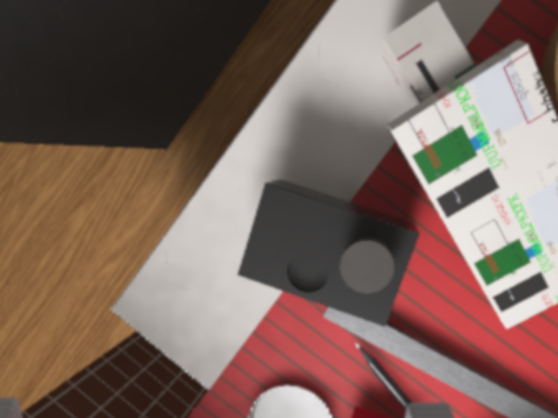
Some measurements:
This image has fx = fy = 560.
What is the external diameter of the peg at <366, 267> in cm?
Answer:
around 4.2 centimetres
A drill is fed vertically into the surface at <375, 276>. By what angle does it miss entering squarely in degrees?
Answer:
around 0 deg
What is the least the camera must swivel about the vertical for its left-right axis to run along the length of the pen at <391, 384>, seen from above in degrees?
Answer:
around 49 deg
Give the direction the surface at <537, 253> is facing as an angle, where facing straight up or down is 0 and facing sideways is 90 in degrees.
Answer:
around 25 deg
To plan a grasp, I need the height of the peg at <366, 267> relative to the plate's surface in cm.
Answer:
around 2.5 centimetres
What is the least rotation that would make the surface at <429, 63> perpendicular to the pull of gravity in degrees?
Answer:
around 0 deg
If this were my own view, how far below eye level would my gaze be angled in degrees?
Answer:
around 79 deg
